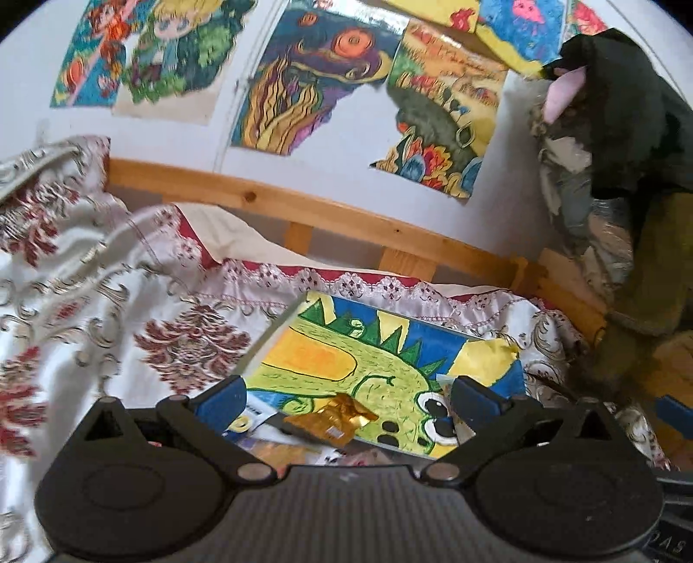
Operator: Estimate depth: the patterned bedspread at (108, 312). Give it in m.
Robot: Maybe 0.314 meters.
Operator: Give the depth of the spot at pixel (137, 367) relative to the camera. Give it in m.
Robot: 0.315 meters, roughly.
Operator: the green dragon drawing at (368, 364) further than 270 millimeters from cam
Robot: Yep.
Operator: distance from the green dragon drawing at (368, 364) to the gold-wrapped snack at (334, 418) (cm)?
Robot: My estimate is 14.3 centimeters.
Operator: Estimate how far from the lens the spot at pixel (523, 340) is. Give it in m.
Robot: 0.484 meters.
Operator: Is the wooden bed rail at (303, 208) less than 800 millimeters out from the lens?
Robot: Yep.
